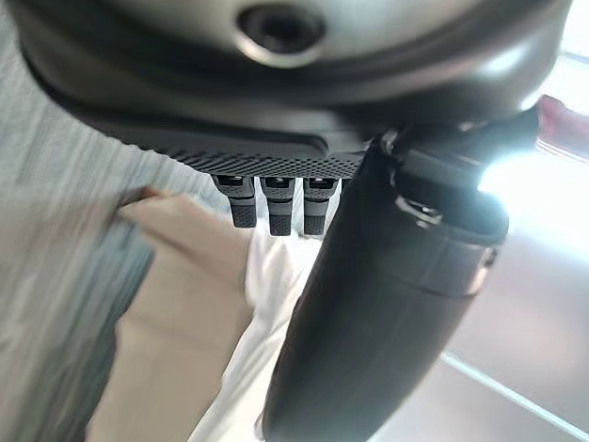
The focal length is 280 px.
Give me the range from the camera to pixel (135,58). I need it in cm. Depth: 5.1 centimeters.
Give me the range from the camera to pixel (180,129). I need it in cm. Depth: 6.3 centimeters.
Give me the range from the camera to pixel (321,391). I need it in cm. Depth: 6.5 centimeters.
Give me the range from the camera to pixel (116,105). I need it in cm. Depth: 5.6 centimeters.
